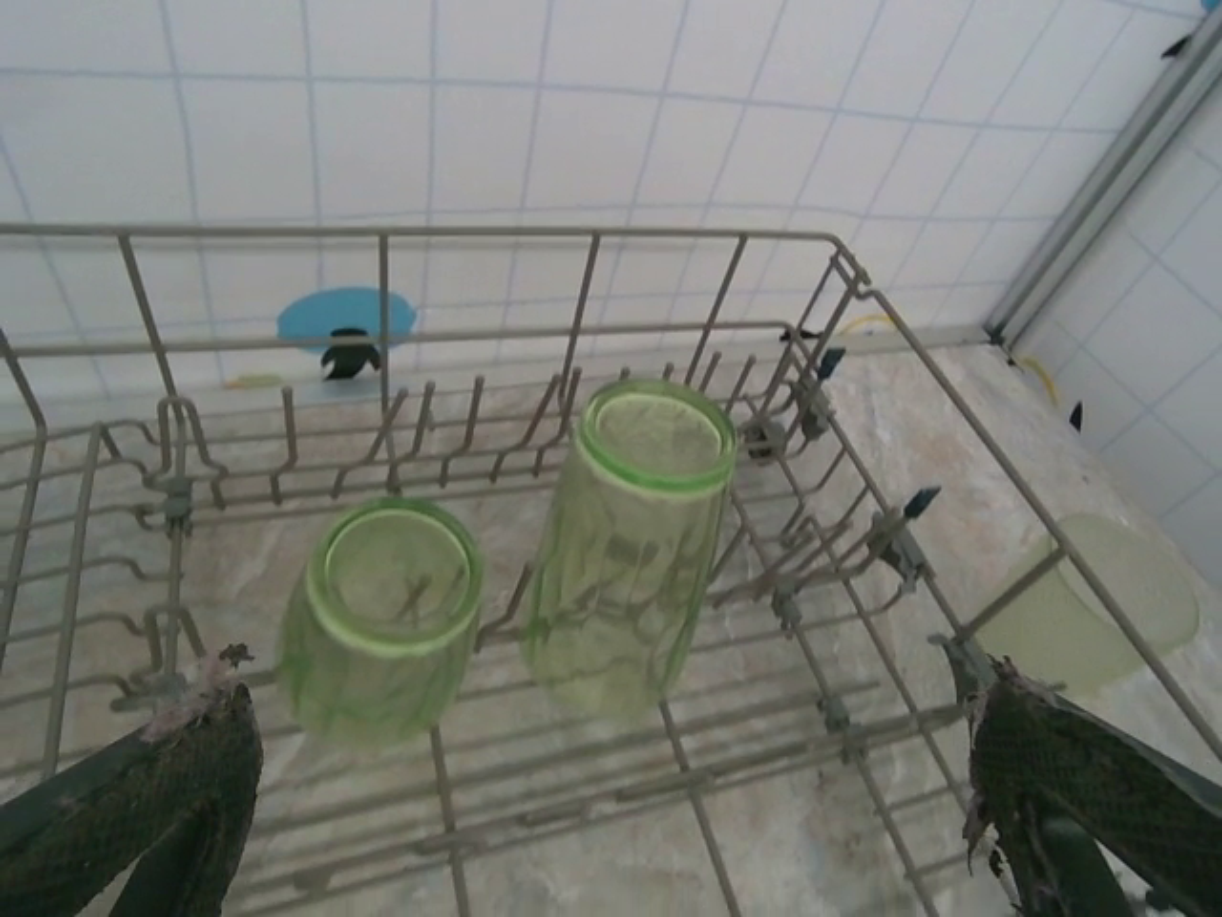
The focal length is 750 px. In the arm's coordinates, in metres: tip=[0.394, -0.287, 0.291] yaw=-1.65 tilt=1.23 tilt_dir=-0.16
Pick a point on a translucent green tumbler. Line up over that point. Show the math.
Translucent green tumbler: at (631, 539)
Where the gripper would land: below the image
Offset right in the image ≈ 0.034 m
Offset up in the image ≈ 0.124 m
Image right, in the arm's axes = (cos(yaw), sin(yaw)) = (cos(-1.65), sin(-1.65)) = (-0.079, -0.997)
Image up, in the arm's axes = (-sin(yaw), cos(yaw)) = (0.997, -0.079)
Move = offset right × image right + offset up × image up = 0.034 × (-0.079, -0.997) + 0.124 × (0.997, -0.079) = (0.121, -0.044) m
New position = tip + move = (0.394, -0.287) + (0.121, -0.044) = (0.515, -0.331) m
Distance to move = √(0.121² + (-0.044)²) = 0.129 m
Lined up before moving (within 0.02 m)? 0.129 ≥ 0.02, so no
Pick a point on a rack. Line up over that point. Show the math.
Rack: at (149, 491)
Where the gripper would land: below the image
Offset right in the image ≈ -0.206 m
Offset up in the image ≈ 0.232 m
Image right, in the arm's axes = (cos(yaw), sin(yaw)) = (cos(-1.65), sin(-1.65)) = (-0.079, -0.997)
Image up, in the arm's axes = (-sin(yaw), cos(yaw)) = (0.997, -0.079)
Move = offset right × image right + offset up × image up = -0.206 × (-0.079, -0.997) + 0.232 × (0.997, -0.079) = (0.248, 0.187) m
New position = tip + move = (0.394, -0.287) + (0.248, 0.187) = (0.642, -0.100) m
Distance to move = √(0.248² + 0.187²) = 0.311 m
Lined up before moving (within 0.02 m)? 0.311 ≥ 0.02, so no
